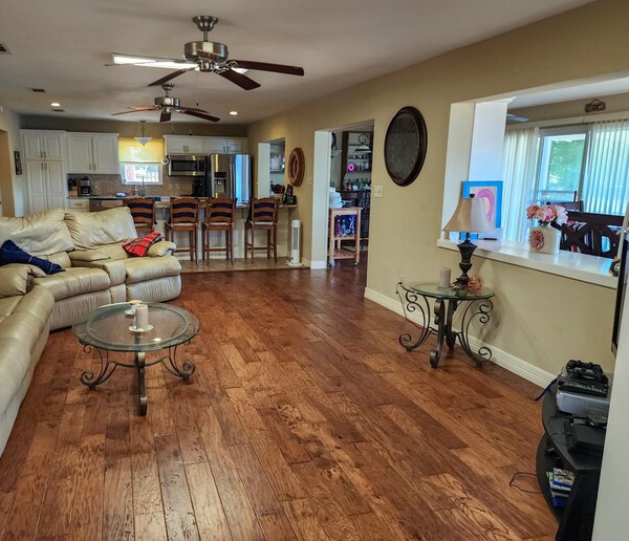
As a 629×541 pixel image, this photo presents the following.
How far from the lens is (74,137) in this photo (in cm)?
966

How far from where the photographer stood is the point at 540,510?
2.06 m

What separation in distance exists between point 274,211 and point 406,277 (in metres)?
3.20

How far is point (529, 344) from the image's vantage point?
3.42m

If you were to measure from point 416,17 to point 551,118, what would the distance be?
165 inches

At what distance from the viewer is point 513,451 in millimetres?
2496

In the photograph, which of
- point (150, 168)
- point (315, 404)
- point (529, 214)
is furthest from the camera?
point (150, 168)

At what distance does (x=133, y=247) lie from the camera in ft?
17.0

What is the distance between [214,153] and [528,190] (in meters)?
6.40

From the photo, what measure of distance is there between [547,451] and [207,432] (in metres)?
1.66

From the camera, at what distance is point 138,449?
243cm

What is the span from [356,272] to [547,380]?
12.9 ft

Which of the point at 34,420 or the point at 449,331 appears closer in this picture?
the point at 34,420

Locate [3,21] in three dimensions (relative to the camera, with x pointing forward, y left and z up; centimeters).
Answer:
(334, 214, 171)

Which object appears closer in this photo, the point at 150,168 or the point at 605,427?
the point at 605,427

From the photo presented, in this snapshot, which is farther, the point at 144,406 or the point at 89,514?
the point at 144,406

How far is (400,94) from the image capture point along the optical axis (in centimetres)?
472

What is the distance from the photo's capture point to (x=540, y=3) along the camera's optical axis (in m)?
2.83

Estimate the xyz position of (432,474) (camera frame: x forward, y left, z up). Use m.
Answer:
(2.29, -0.55, -0.94)

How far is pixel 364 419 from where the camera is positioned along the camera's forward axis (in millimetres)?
2782

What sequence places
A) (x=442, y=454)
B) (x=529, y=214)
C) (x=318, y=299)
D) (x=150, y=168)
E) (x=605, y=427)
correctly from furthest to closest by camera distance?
1. (x=150, y=168)
2. (x=318, y=299)
3. (x=529, y=214)
4. (x=442, y=454)
5. (x=605, y=427)

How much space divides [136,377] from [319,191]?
432cm

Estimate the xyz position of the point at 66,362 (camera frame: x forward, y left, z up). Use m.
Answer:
(3.50, 1.77, -0.65)
